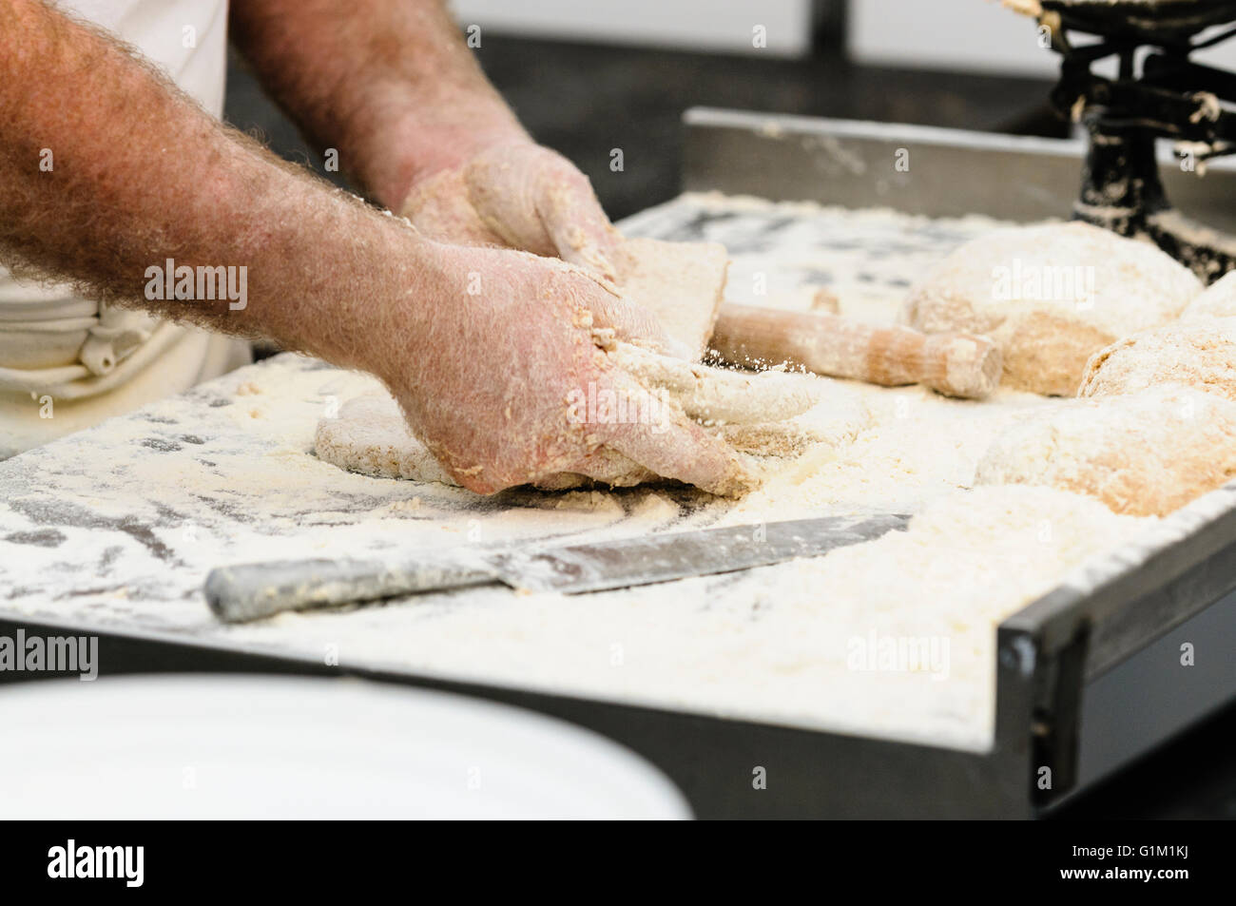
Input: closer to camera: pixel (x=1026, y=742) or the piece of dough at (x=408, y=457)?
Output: Pixel (x=1026, y=742)
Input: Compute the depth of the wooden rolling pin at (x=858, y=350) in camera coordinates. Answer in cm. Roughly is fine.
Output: About 106 cm
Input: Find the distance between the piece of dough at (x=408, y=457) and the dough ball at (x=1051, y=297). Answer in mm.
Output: About 333 mm
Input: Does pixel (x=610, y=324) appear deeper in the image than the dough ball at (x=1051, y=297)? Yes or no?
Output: No
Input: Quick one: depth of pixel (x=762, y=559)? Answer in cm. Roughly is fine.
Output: About 83 cm
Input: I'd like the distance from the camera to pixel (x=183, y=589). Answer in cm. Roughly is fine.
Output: About 82 cm
